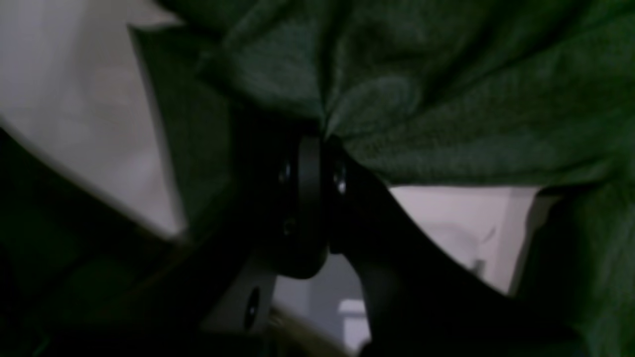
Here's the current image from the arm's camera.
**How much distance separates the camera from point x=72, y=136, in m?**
Point x=72, y=136 sits about 0.127 m away.

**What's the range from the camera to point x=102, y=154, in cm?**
It's roughly 13.0 cm from the lens.

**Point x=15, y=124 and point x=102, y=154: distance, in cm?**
approx 4.6 cm

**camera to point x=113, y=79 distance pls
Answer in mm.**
Its depth is about 115 mm.

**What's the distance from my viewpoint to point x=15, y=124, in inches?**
5.1 in, roughly.

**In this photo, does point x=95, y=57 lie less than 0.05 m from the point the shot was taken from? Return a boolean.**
False

